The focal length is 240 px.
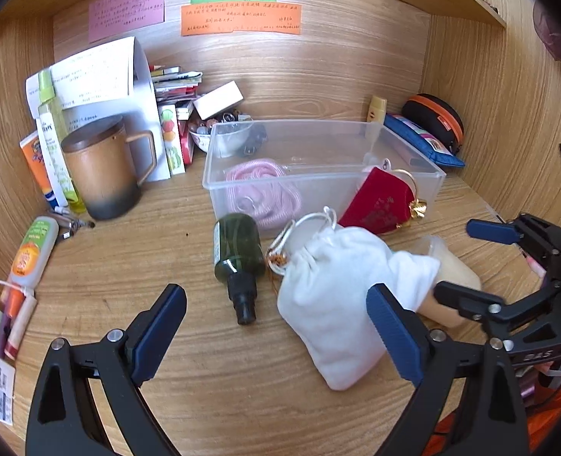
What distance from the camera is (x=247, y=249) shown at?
18.2 centimetres

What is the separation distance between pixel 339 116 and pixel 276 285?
0.41 metres

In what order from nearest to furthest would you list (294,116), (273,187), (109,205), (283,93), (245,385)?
(245,385) < (273,187) < (109,205) < (283,93) < (294,116)

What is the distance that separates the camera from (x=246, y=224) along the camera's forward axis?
0.20 meters

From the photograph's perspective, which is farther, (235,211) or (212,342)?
(235,211)

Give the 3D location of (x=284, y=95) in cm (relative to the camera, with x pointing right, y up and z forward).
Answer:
(0.8, 25.1, 39.7)

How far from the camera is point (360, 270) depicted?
0.399 ft

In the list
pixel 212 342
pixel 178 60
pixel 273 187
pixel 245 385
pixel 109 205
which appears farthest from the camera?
pixel 178 60

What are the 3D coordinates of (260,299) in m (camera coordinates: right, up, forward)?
(-0.016, -0.060, 0.191)

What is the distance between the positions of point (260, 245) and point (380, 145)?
0.27m

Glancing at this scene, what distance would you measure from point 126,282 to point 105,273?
0.105ft

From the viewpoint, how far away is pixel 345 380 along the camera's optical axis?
0.12 meters

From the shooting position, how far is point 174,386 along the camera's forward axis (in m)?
0.13

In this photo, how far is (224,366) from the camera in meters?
0.14

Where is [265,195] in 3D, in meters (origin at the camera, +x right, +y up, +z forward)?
(-0.013, 0.027, 0.199)

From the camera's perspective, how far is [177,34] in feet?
0.87

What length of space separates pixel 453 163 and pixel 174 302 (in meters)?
0.48

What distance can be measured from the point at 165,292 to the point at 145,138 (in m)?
0.25

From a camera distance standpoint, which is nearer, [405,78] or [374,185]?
[374,185]

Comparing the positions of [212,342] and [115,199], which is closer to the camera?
[212,342]

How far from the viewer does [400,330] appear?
0.240 ft

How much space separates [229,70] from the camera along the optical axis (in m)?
0.34

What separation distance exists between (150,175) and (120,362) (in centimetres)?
32.0
